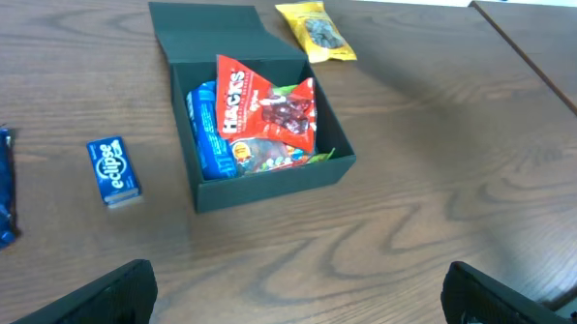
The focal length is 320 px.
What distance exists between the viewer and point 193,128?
419 mm

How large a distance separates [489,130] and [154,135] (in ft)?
2.106

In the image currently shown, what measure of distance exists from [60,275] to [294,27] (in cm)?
54.1

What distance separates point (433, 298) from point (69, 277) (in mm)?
434

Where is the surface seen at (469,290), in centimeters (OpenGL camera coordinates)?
(4.7, -3.3, -7.9)

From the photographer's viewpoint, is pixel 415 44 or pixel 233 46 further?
pixel 415 44

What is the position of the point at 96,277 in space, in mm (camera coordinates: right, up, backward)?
(-200, -120, -328)

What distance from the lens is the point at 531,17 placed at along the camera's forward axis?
41.59 inches

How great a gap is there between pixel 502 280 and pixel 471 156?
0.762 ft

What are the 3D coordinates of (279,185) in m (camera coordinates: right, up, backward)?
(-0.011, -0.029, -0.397)

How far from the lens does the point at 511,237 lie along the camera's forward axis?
0.506 m

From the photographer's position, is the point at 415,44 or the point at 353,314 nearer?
the point at 353,314

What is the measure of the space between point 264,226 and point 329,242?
0.089 metres

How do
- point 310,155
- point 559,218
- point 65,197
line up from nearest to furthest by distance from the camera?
point 65,197 → point 310,155 → point 559,218

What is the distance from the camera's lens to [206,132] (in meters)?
0.403

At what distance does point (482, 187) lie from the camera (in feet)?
1.806

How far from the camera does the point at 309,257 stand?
39.8 centimetres

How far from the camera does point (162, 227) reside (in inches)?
14.63

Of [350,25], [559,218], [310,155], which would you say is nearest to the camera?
[310,155]

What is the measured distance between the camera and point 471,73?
29.41 inches

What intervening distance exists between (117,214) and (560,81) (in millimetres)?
1115

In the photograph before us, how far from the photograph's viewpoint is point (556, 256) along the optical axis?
510 millimetres

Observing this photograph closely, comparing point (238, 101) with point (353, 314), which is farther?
point (238, 101)
